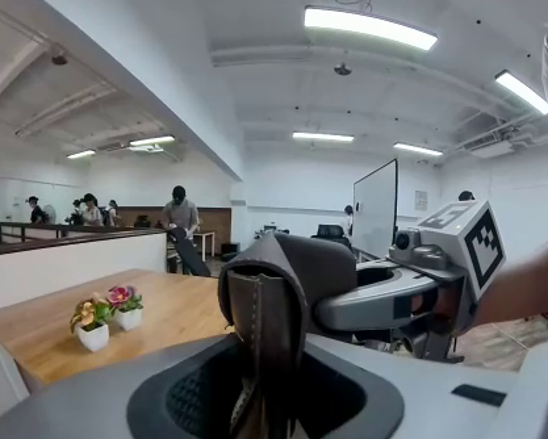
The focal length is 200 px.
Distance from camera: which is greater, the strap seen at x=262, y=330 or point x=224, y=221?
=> Point x=224, y=221 is the farther one.
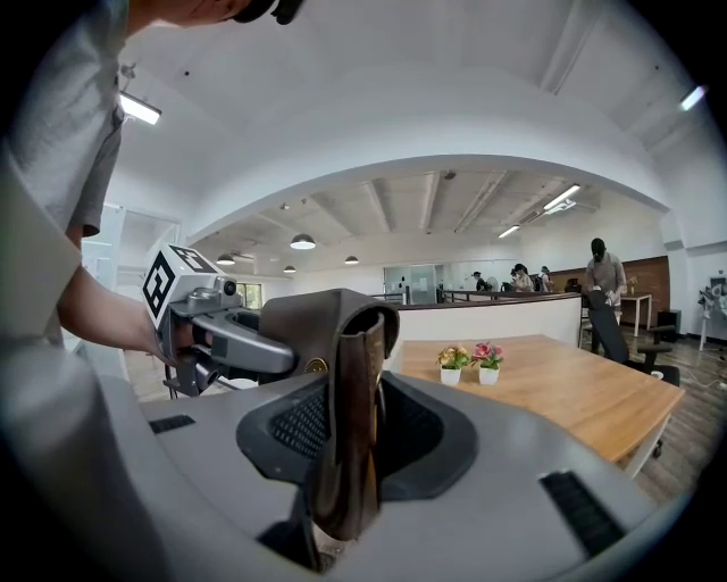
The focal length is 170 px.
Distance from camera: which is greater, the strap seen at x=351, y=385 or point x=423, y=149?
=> Point x=423, y=149 is the farther one.
